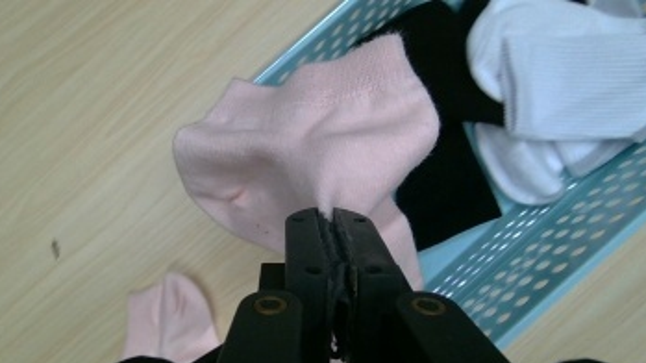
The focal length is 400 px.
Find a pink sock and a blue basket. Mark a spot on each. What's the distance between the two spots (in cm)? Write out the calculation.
Pink sock: at (171, 334), depth: about 31.8 cm
Blue basket: at (509, 265), depth: about 28.7 cm
Difference in the image plane: about 25.9 cm
Depth difference = 31.8 - 28.7 = 3.1 cm
Total distance = sqrt(difference in the image plane^2 + depth difference^2) = sqrt(25.9^2 + 3.1^2) = 26.1 cm
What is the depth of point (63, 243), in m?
0.33
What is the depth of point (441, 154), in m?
0.30
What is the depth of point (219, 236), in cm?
32.0
